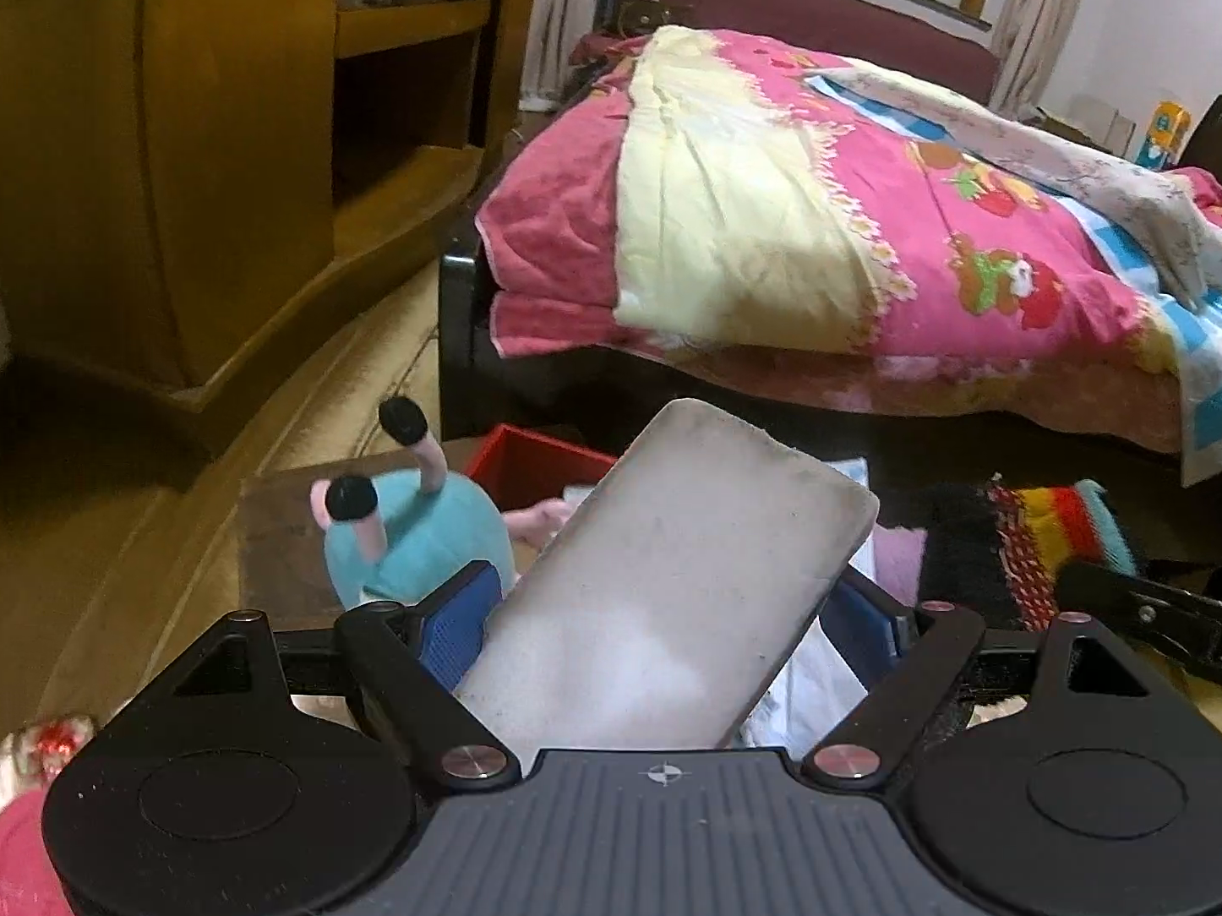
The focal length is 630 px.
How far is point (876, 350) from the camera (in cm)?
42.9
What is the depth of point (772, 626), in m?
0.118
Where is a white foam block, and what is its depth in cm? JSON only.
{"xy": [690, 578], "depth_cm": 12.3}
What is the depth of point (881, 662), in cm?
10.5
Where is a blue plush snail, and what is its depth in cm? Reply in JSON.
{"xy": [411, 535], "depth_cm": 21.1}
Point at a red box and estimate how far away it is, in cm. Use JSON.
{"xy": [539, 464], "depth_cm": 37.1}
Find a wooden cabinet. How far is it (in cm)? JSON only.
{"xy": [200, 155], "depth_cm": 47.4}
